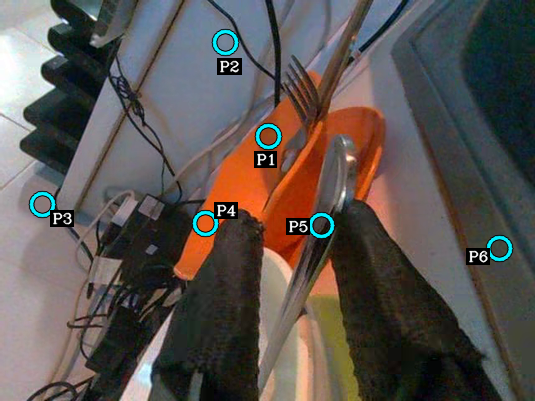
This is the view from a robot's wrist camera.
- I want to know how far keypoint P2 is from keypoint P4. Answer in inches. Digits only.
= 8.7
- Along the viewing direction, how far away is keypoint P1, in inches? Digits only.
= 13.6
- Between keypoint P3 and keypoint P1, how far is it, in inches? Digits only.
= 21.4
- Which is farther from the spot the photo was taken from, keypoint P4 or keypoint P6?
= keypoint P4
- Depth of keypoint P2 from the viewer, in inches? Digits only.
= 15.7
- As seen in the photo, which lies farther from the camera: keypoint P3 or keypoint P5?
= keypoint P3
